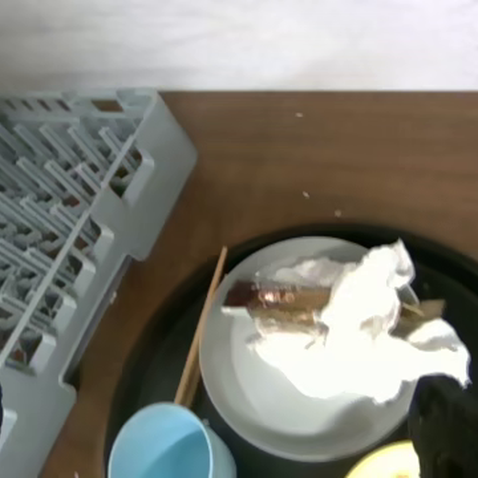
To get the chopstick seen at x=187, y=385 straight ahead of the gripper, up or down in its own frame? down
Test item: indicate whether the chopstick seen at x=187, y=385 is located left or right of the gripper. left
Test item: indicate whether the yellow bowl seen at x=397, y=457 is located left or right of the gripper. right
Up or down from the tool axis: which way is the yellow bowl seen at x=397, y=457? down
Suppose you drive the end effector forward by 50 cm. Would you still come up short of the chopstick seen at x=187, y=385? No
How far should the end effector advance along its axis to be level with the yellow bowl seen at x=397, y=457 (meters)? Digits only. 0.115
